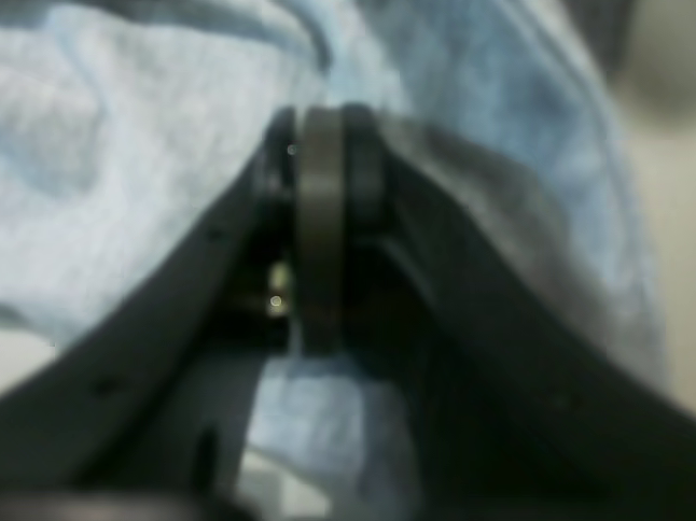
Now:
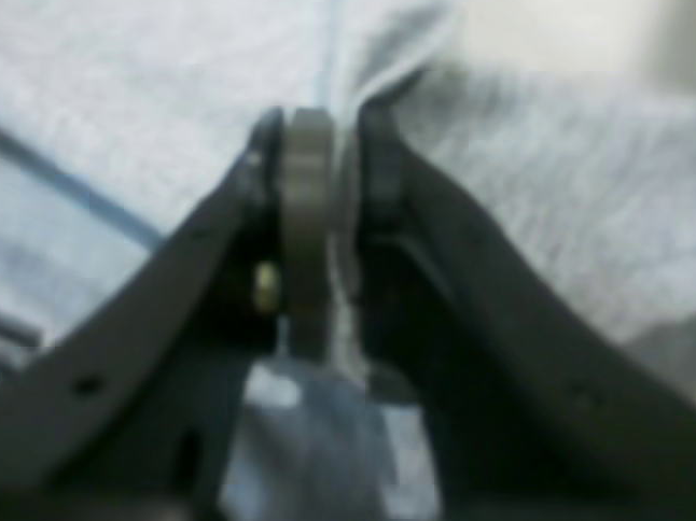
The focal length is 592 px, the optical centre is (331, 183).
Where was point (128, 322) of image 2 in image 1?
on the gripper
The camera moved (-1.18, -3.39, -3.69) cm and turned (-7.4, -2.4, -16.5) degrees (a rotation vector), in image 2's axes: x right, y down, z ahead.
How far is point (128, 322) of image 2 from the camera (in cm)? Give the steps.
Match in image 1: it moves with the camera, so can't triangulate
Depth ≈ 6.7 cm
